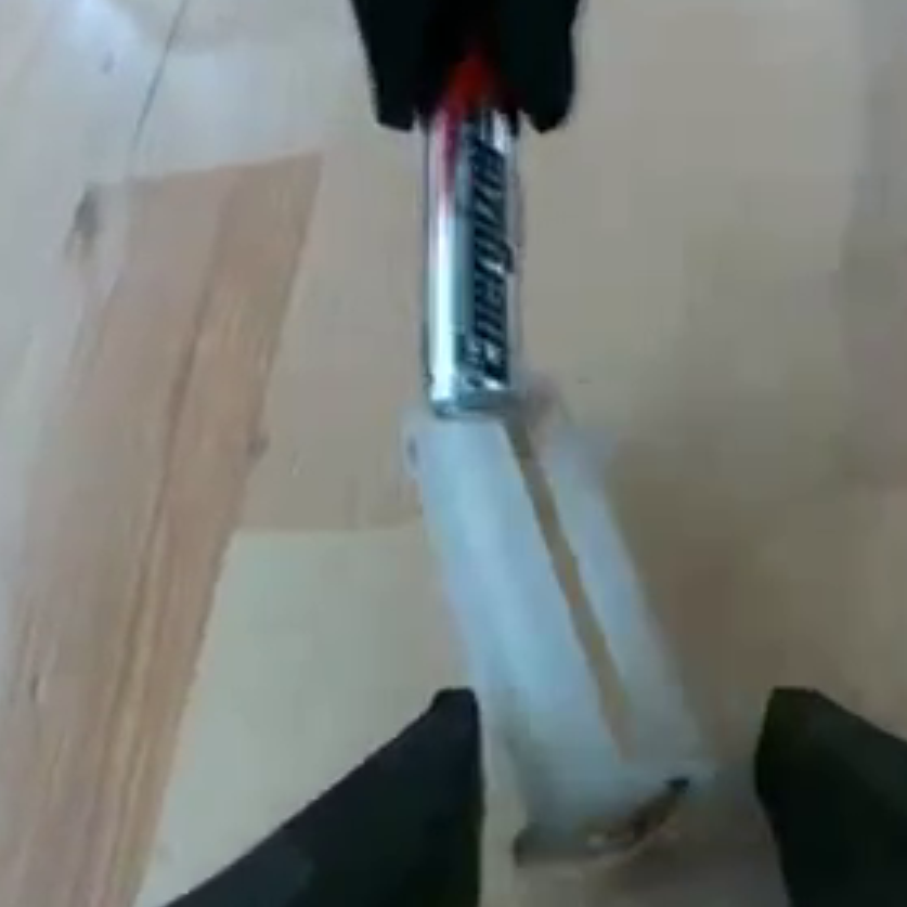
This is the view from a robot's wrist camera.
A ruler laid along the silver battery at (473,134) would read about 3.0 cm.
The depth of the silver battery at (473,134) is 10.3 cm.
